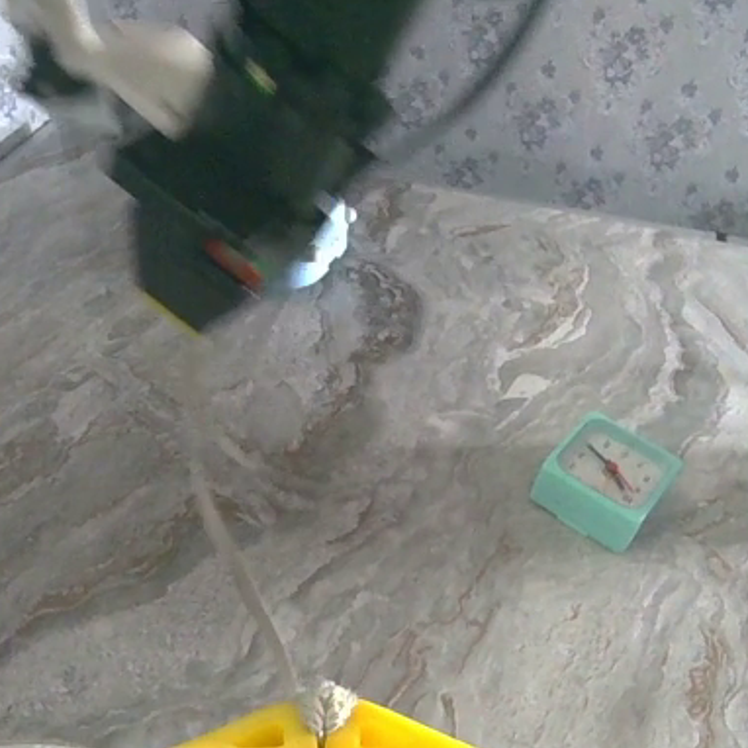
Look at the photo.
Side to side, the width of the teal square clock is about 60 millimetres.
